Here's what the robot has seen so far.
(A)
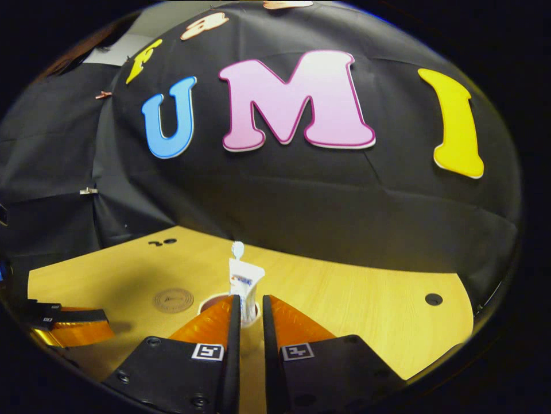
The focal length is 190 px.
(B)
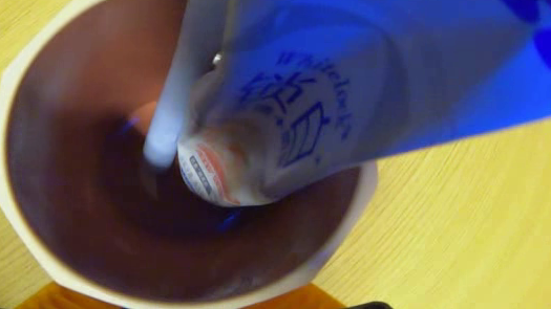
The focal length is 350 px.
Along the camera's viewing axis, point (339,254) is 18 centimetres out.
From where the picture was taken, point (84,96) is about 9 centimetres away.
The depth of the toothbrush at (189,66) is 8 centimetres.
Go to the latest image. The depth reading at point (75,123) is 9 centimetres.
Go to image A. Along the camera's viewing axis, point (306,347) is 6 centimetres out.
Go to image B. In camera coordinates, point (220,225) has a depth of 14 centimetres.
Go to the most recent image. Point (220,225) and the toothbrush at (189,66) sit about 9 centimetres from each other.
